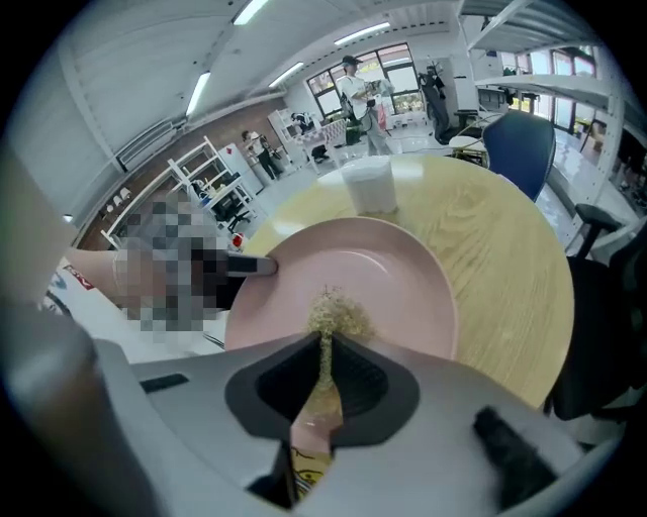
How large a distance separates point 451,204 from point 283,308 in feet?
0.966

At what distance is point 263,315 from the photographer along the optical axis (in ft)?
0.635

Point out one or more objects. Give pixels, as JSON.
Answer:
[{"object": "sponge", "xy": [337, 314]}]

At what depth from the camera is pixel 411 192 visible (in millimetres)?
242

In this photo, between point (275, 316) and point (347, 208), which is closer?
point (275, 316)

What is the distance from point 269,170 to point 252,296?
4845mm

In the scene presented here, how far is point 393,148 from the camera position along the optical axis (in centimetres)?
250.0

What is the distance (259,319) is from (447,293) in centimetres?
22.1

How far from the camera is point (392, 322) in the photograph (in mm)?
127

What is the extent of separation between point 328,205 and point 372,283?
221mm

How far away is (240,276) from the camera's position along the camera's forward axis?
0.182 m

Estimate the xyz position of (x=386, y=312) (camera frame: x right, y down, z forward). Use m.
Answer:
(0.056, 0.051, 0.133)

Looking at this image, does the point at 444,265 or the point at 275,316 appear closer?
the point at 444,265

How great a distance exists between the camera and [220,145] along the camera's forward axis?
311.1 cm

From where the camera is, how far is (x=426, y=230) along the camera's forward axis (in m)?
0.186

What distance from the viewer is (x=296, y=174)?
3.653 meters

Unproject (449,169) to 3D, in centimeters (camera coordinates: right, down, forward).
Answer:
(26.2, -19.2, 24.6)

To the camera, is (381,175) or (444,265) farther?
(381,175)
